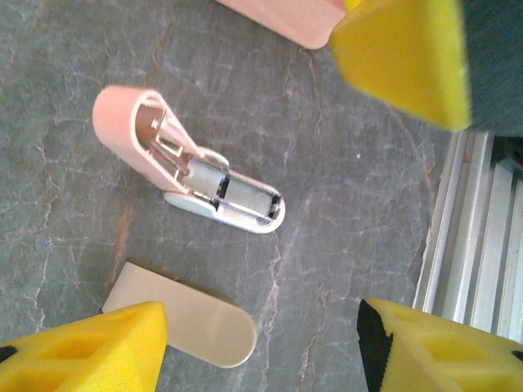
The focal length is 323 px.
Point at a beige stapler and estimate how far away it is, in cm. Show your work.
Position in the image: (190, 315)
Edges: (113, 286), (254, 348)
Span in pixels = √((254 − 113)² + (348 − 286)²) = 154 px
Physical span ≈ 6.3 cm
Distance from the camera = focal length × physical span ÷ span in pixels = 323 × 6.3 ÷ 154 = 13.2 cm
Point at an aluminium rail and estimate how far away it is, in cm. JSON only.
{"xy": [478, 237], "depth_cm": 25.5}
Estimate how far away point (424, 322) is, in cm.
7.3
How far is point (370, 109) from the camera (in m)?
0.233
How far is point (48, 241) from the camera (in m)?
0.145
